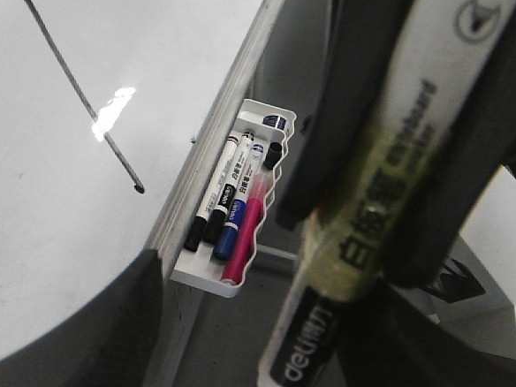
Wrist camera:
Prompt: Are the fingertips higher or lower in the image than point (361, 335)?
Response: higher

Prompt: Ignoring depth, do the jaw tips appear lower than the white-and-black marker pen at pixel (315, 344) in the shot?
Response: no

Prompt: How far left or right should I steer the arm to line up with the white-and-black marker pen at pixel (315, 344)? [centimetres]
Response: right: 1.5 centimetres

